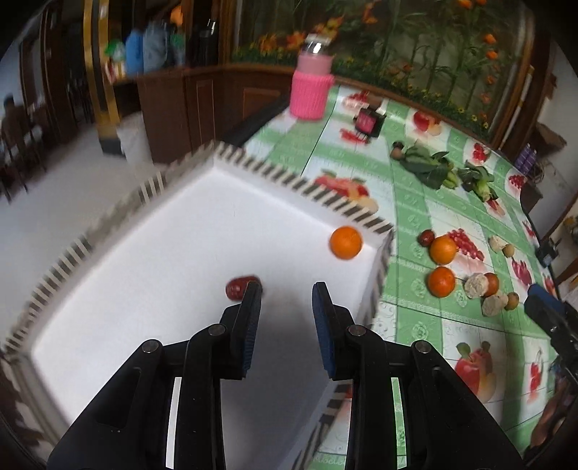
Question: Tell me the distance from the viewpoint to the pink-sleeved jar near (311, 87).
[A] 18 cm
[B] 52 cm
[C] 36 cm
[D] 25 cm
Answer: [C] 36 cm

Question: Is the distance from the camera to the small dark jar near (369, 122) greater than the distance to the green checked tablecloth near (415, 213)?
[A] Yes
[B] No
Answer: [A] Yes

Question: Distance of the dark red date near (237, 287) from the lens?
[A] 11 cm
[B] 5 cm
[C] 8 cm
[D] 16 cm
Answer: [D] 16 cm

